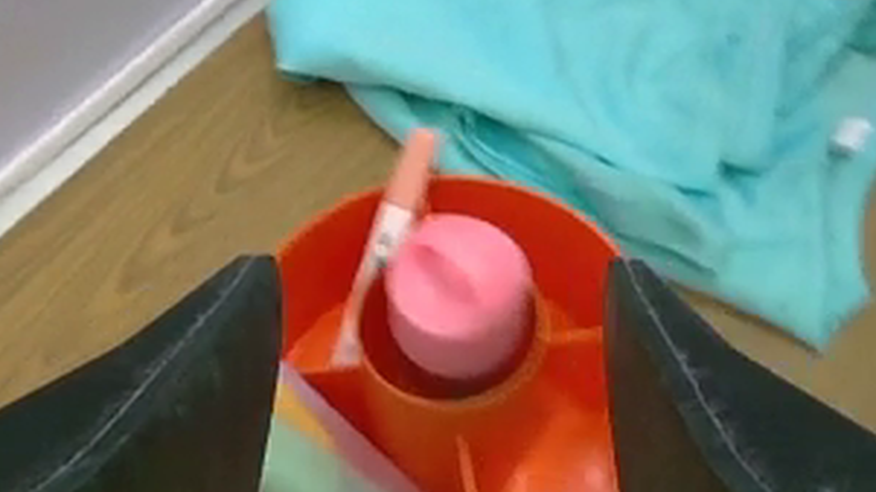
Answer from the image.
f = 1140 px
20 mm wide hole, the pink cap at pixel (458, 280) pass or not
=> No
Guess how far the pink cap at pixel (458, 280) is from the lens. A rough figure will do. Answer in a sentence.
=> The range from the camera to the pink cap at pixel (458, 280) is 33 cm.
